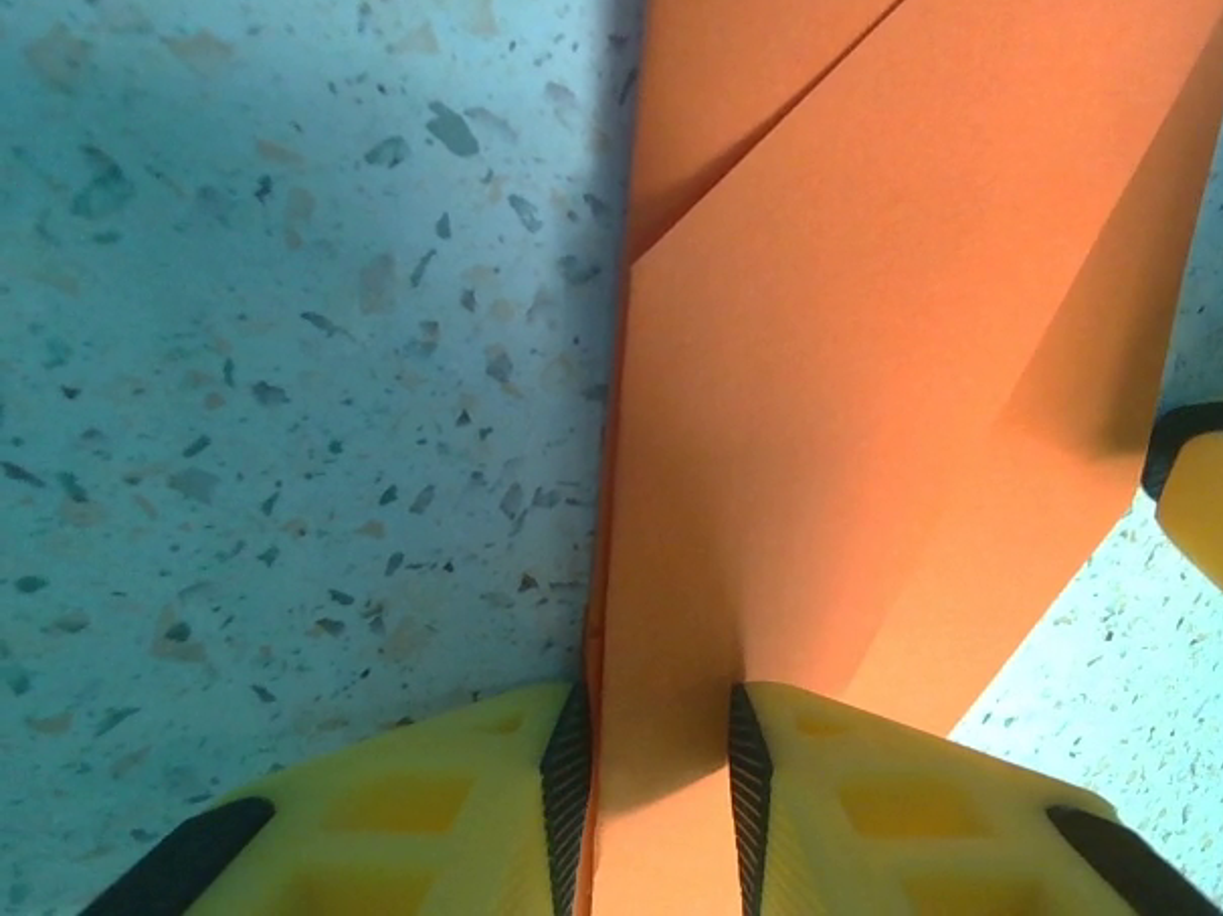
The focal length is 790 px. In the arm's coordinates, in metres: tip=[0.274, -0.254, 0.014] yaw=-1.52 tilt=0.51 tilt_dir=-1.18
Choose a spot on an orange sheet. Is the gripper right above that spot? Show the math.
Orange sheet: at (922, 162)
Where the gripper would land: (657, 718)
Offset right in the image ≈ 0.030 m
Offset up in the image ≈ 0.062 m
Image right, in the arm's axes = (cos(yaw), sin(yaw)) = (cos(-1.52), sin(-1.52)) = (0.051, -0.999)
Image up, in the arm's axes = (-sin(yaw), cos(yaw)) = (0.999, 0.051)
Move = offset right · image right + offset up · image up = 0.030 · (0.051, -0.999) + 0.062 · (0.999, 0.051) = (0.063, -0.027) m
New position = tip + move = (0.274, -0.254) + (0.063, -0.027) = (0.337, -0.281) m
Distance to move = √(0.063² + (-0.027)²) = 0.069 m
Lined up (within 0.02 m)? 0.069 ≥ 0.02, so no
